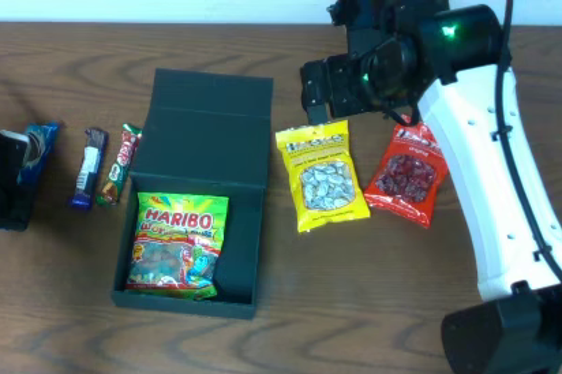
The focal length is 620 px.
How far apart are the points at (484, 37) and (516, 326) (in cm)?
22.9
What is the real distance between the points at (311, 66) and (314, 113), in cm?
5.1
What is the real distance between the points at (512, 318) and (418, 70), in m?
0.212
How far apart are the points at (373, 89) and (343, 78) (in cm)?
5.0
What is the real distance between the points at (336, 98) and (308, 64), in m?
0.050
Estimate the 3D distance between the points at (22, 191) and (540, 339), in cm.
65.9
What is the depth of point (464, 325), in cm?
50.6
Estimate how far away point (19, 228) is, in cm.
86.8
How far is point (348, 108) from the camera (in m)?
0.672
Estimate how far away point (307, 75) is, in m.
0.681
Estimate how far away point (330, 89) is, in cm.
66.7
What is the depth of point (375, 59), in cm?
61.0
